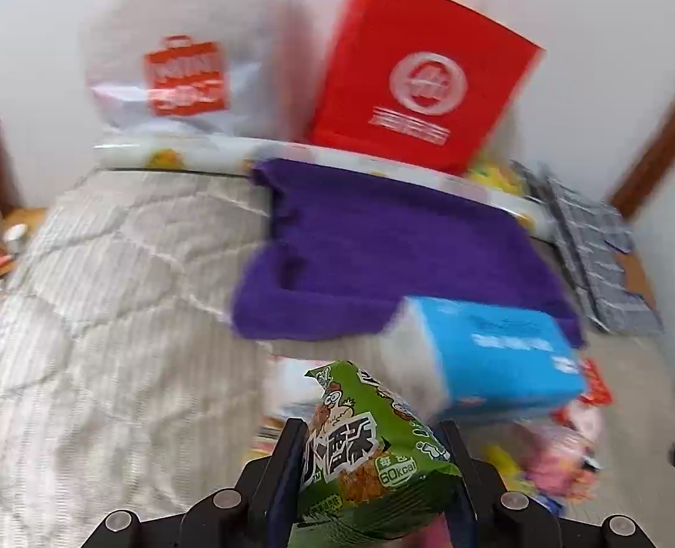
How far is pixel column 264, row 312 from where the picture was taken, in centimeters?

I'd estimate 26.0 cm.

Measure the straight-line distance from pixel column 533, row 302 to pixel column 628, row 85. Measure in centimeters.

approx 53.8 cm

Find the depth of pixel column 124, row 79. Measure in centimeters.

Roughly 33.1 cm.

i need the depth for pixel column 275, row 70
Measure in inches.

Close to 14.9 in.

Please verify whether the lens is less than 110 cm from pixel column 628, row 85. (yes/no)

Yes

